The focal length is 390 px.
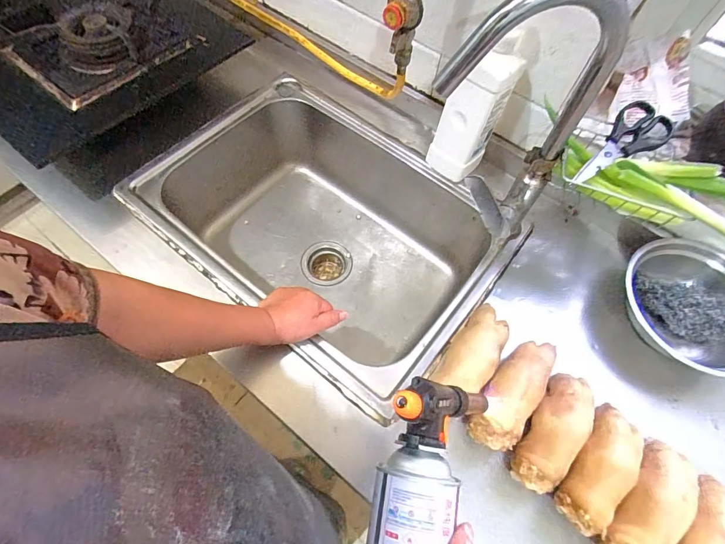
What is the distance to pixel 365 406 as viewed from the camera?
0.528m

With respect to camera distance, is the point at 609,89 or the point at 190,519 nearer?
the point at 190,519

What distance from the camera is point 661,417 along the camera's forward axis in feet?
1.913

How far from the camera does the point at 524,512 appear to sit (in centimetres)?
48.8

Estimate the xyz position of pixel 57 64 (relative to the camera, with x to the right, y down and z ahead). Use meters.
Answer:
(-0.496, -0.338, 0.632)

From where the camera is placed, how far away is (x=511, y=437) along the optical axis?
47.9cm

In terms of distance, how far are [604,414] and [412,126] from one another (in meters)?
0.581

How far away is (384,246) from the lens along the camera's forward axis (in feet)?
2.893

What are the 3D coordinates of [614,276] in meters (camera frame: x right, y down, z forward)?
(0.419, 0.008, 0.646)

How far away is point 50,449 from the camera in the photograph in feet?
0.529

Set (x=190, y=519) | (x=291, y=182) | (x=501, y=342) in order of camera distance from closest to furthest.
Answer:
(x=190, y=519) → (x=501, y=342) → (x=291, y=182)

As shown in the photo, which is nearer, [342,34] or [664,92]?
[664,92]

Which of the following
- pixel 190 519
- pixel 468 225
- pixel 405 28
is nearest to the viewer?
pixel 190 519

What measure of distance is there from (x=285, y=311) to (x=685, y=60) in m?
0.662

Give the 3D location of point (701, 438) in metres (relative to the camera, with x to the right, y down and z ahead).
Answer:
(0.486, 0.239, 0.557)

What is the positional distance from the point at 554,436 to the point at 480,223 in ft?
1.259

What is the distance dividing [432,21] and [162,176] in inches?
20.69

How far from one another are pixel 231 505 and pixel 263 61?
0.906m

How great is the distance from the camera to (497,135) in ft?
2.308

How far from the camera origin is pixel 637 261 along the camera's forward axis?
2.025 ft

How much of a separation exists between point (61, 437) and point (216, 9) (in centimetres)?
100.7

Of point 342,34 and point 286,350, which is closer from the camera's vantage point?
point 286,350

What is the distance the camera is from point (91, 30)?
0.642 metres
